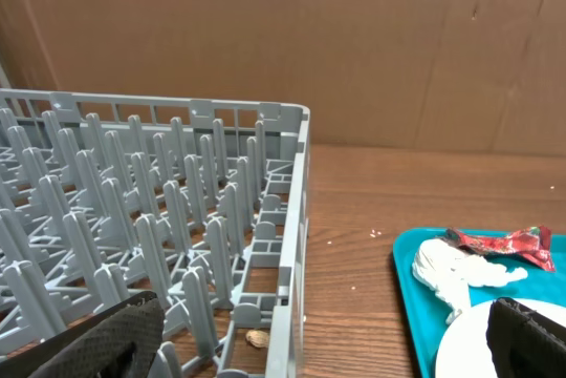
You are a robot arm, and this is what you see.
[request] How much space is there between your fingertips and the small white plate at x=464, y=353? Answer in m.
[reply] 0.208
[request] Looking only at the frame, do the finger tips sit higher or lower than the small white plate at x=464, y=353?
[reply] higher
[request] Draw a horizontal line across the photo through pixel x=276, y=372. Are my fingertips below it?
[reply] no
